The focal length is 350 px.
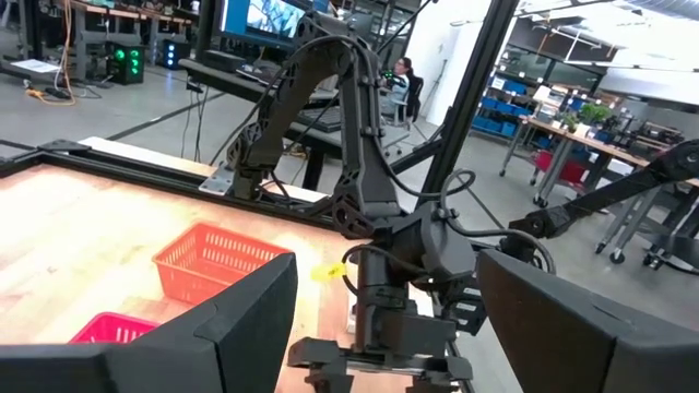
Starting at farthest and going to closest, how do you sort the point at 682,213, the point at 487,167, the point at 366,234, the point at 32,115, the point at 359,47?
the point at 487,167
the point at 682,213
the point at 32,115
the point at 359,47
the point at 366,234

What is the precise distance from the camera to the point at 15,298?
0.38 meters

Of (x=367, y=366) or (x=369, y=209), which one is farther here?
(x=369, y=209)

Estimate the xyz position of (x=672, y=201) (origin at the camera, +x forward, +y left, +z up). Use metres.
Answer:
(3.569, -3.266, -0.011)

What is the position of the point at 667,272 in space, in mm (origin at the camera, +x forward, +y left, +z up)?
(3650, -3295, -754)

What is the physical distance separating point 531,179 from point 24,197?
5583 mm

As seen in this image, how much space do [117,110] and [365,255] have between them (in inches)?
155.75

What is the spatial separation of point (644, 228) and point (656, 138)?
953 millimetres

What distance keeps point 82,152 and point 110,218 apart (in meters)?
0.24

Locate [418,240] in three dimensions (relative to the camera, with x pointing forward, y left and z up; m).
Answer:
(0.322, -0.060, -0.037)

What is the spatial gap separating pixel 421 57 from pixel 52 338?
16.239 feet

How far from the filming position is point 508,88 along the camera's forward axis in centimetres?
506.3

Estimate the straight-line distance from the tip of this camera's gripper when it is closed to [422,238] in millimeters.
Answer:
217

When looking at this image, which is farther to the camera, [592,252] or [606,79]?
[606,79]

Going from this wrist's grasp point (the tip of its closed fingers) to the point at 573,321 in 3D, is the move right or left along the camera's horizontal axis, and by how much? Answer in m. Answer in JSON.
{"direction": "right", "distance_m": 0.032}

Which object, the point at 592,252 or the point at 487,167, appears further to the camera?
the point at 487,167

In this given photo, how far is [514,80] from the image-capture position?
502.1 cm

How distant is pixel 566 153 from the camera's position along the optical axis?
13.093ft

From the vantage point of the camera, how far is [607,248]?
3725 millimetres

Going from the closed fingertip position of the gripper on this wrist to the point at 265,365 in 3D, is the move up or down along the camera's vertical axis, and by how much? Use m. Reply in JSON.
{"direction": "down", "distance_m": 0.018}

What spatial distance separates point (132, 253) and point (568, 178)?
188.28 inches

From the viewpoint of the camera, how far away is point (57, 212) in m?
0.53

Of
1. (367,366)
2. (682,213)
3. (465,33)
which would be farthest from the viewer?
(465,33)

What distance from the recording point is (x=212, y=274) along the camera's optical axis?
0.51m

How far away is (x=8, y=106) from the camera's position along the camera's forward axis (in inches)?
111.47

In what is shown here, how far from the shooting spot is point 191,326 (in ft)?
0.20

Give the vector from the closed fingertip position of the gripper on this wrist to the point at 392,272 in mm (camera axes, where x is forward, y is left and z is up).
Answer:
(239, -29, -52)
